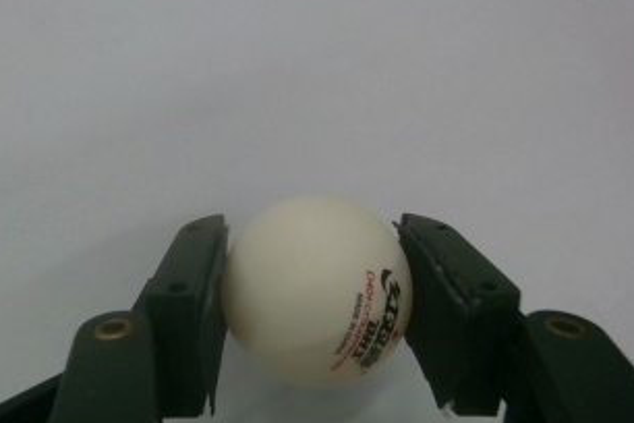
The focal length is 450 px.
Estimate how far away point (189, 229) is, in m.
0.096
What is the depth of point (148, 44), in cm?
17.6
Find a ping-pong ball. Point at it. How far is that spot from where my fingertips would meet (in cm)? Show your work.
Where the fingertips would meet: at (307, 254), depth ≈ 11.4 cm
Ping-pong ball: at (318, 289), depth ≈ 7.8 cm
Ahead = object depth − fingertip depth = 7.8 − 11.4 = -3.6 cm
Right of the fingertips ≈ -0.1 cm
Down from the fingertips ≈ 0.4 cm
Straight-line distance = √(ahead² + right² + down²) = √((-3.6)² + (-0.1)² + 0.4²) = 3.6 cm
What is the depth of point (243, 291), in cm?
8.4
